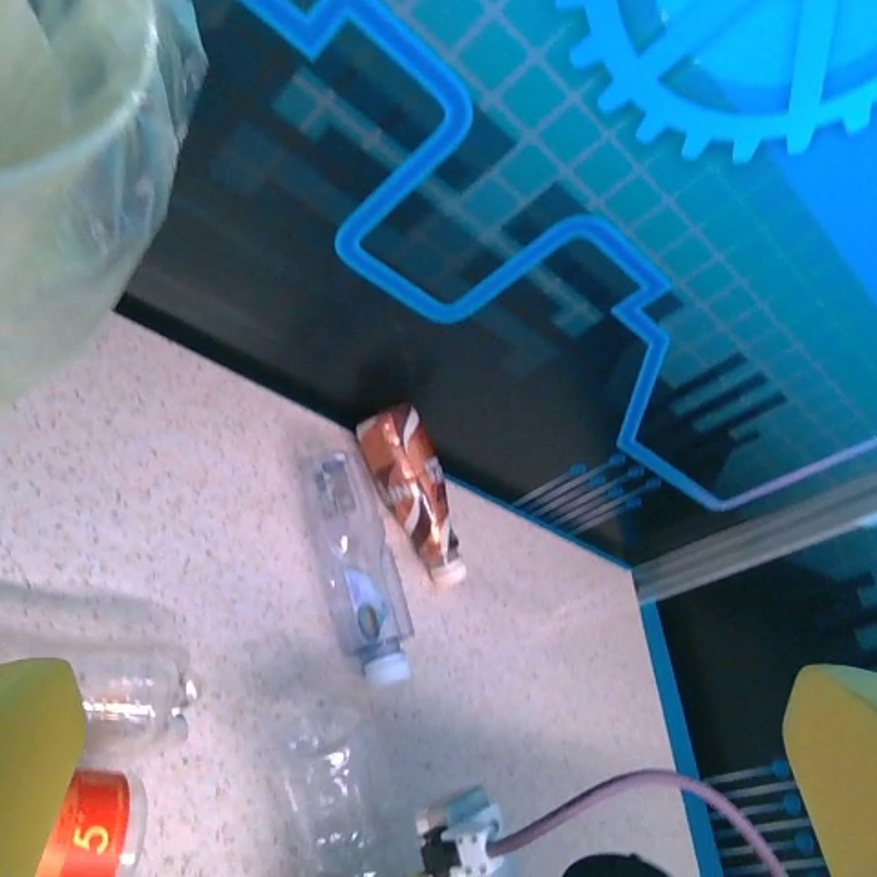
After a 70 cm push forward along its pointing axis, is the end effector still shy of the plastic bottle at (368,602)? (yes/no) no
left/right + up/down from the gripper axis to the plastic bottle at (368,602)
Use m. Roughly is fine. Move the gripper 0.05 m to the left and 0.27 m down.
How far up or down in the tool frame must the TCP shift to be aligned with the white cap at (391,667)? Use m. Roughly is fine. The up/down move of the end effector in its own frame that lines it up with the white cap at (391,667) is 0.31 m down.
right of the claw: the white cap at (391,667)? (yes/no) no
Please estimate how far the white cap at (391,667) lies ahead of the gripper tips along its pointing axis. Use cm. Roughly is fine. Around 32 cm forward.
